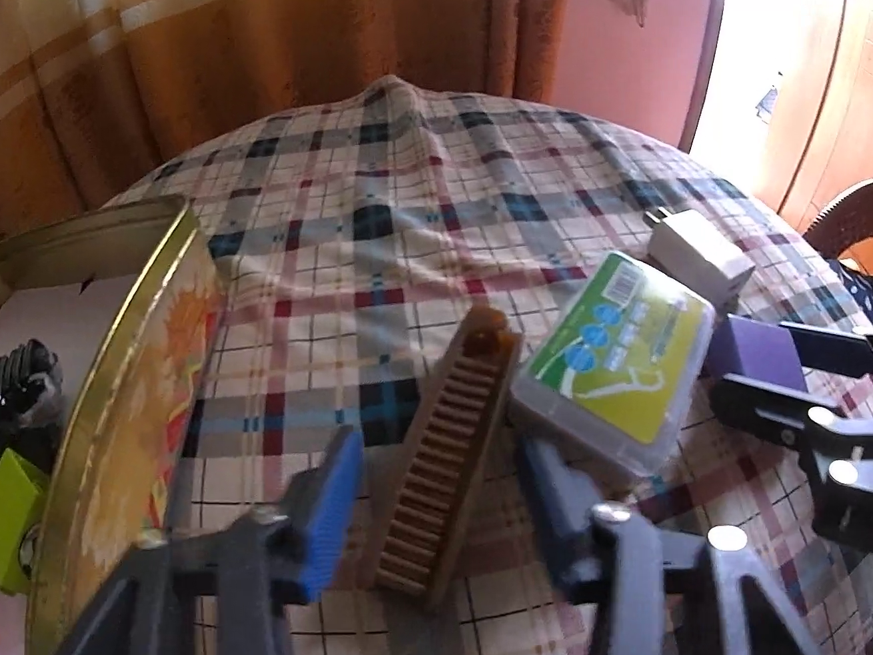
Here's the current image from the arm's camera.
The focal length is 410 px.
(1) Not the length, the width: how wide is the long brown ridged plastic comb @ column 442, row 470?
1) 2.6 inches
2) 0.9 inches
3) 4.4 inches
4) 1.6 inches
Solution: 2
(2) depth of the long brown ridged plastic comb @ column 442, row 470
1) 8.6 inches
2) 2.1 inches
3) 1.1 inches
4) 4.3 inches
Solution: 4
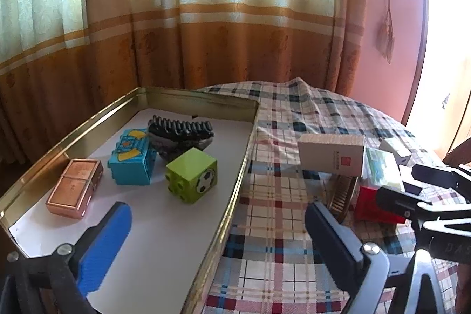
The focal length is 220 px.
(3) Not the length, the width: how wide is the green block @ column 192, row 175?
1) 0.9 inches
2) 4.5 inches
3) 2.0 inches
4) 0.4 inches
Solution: 3
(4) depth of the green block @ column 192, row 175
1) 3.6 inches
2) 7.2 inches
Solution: 2
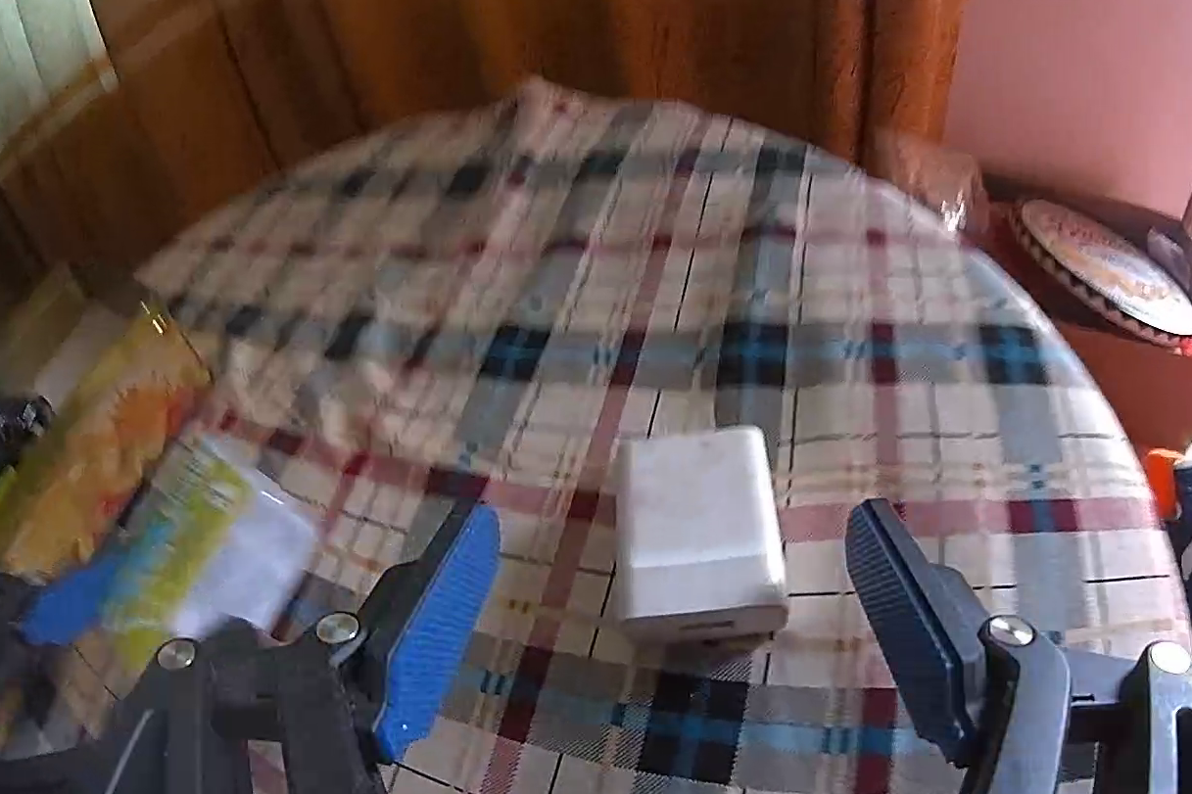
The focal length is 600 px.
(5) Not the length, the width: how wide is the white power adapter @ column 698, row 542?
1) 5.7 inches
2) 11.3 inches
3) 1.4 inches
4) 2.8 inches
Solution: 3
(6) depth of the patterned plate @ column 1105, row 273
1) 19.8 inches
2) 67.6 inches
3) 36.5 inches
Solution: 1
